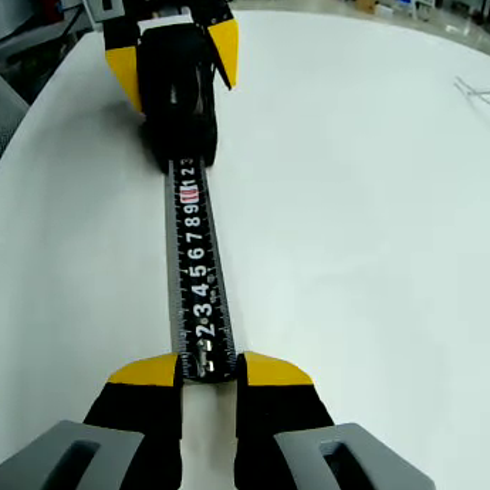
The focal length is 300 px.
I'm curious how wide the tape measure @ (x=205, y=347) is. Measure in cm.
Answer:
Somewhere near 2.4cm.
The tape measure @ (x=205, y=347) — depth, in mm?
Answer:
It's 116mm away.
